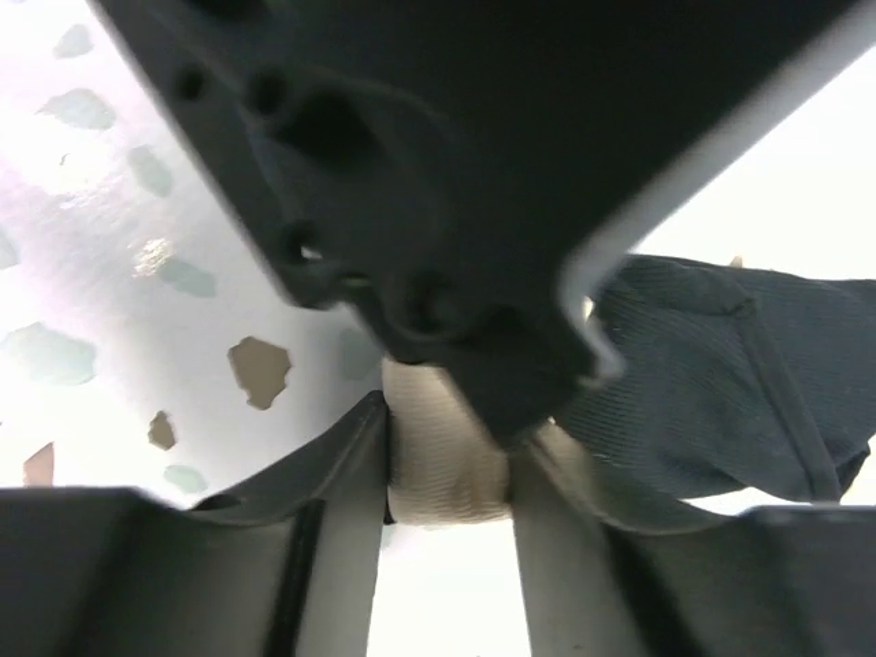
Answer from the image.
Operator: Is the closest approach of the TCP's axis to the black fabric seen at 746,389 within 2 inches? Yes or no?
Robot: No.
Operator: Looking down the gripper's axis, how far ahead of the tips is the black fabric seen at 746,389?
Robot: Around 0.6 inches.
